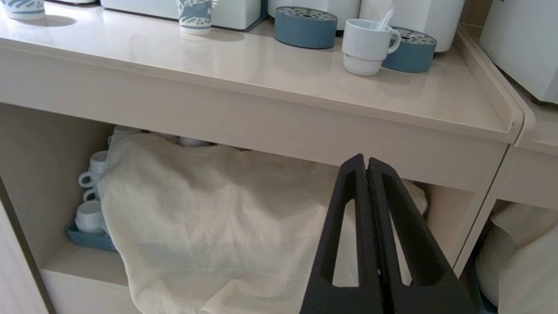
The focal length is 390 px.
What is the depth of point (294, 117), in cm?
55.2
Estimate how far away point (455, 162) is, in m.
0.56
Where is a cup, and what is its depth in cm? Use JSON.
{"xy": [368, 46], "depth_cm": 59.9}
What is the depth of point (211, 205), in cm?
81.3
